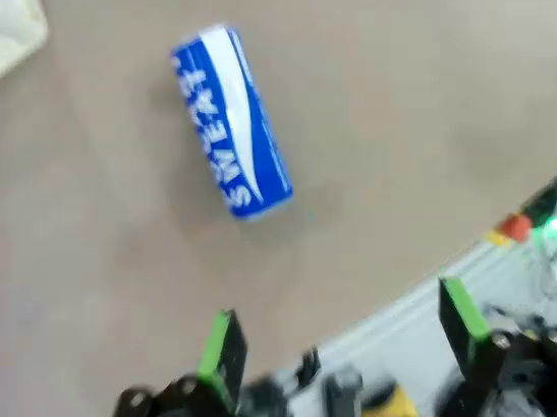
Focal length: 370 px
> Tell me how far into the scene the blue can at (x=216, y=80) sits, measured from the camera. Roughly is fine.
approximately 23 centimetres
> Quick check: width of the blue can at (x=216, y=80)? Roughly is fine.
approximately 5 centimetres
